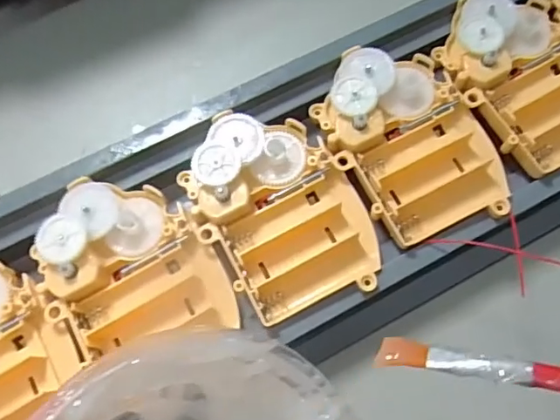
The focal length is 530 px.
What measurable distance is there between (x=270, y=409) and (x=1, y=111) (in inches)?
9.05

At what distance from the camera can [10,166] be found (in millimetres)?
293

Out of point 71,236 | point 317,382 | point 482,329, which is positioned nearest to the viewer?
point 317,382

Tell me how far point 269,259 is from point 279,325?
32 millimetres

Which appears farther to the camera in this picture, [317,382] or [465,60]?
[465,60]

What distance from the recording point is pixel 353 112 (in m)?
0.249

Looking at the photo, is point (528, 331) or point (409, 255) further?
point (528, 331)

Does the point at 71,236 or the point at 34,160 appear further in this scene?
the point at 34,160

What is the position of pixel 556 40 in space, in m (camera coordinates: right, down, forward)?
(0.143, -0.088, 0.274)

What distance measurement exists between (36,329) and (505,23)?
267 mm

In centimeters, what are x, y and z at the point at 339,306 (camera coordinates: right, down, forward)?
(2.7, 4.4, 23.9)

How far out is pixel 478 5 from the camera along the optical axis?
0.891 ft

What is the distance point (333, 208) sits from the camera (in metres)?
0.255

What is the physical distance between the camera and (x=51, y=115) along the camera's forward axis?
0.303 m

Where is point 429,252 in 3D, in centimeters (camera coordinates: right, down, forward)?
(6.9, 2.0, 24.5)

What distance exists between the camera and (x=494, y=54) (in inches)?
10.19

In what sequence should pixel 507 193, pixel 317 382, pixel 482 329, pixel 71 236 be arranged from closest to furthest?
pixel 317 382
pixel 71 236
pixel 507 193
pixel 482 329

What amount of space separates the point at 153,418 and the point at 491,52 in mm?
225

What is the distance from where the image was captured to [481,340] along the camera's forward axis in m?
0.277

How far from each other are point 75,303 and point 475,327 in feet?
0.655

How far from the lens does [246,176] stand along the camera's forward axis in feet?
0.834

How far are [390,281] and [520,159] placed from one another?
0.091 m

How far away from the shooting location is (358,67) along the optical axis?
0.851ft
